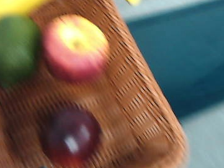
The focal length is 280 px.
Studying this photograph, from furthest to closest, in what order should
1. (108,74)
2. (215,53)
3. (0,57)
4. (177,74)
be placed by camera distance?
(215,53) > (177,74) > (108,74) > (0,57)

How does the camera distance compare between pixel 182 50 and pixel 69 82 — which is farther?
pixel 182 50

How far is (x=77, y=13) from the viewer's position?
394mm

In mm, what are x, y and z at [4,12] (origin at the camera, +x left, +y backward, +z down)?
(117, -332, -78)

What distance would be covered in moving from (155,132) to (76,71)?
0.109 meters

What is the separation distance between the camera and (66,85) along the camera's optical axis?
13.97 inches

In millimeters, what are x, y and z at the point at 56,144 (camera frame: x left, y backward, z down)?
(53, -270, 57)

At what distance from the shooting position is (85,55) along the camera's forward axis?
301 millimetres

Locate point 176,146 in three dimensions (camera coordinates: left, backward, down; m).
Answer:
(-0.067, -0.285, 0.065)

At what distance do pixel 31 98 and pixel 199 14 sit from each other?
11.37 inches

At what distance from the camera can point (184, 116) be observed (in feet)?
1.202

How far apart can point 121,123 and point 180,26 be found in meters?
0.189

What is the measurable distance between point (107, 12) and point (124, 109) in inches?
4.72

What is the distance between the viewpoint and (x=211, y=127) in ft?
1.210

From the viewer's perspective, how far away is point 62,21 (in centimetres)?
31.3

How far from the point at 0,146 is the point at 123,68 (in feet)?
0.510

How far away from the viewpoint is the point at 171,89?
382 millimetres

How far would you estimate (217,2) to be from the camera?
18.42 inches

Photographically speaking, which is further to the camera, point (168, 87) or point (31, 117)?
point (168, 87)

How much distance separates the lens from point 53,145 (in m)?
0.272

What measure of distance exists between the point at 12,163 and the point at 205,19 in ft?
1.138

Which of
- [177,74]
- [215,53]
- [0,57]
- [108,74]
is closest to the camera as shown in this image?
[0,57]

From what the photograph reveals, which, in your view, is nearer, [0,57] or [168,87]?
[0,57]
